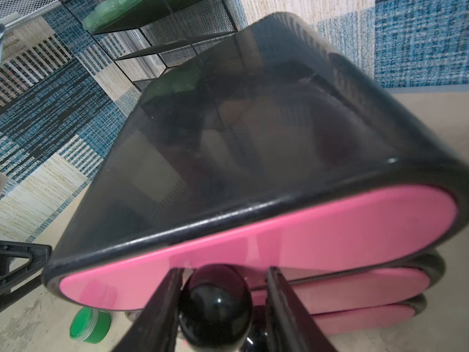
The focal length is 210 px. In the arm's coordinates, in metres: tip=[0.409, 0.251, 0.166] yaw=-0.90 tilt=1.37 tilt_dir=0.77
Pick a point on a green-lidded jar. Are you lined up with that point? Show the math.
Green-lidded jar: pixel (91, 323)
Going straight down, the gripper lands at: (225, 282)
Gap right in the picture ≈ -0.244 m
Gap up in the picture ≈ 0.043 m (measured in the arm's xy plane; from this camera angle, the point appears below the landing spot)
Picture right, in the arm's axes = (cos(yaw), sin(yaw)) = (cos(-0.90), sin(-0.90)) = (0.622, -0.783)
Picture up, in the arm's axes = (-sin(yaw), cos(yaw)) = (0.783, 0.622)
Move = gap right × picture right + gap up × picture up = -0.244 × (0.622, -0.783) + 0.043 × (0.783, 0.622) = (-0.118, 0.218) m
Goal = tip + move = (0.409, 0.251) + (-0.118, 0.218) = (0.291, 0.469) m
Distance to move = √((-0.118)² + 0.218²) = 0.248 m
Lined up (within 0.02 m)? 0.248 ≥ 0.02, so no
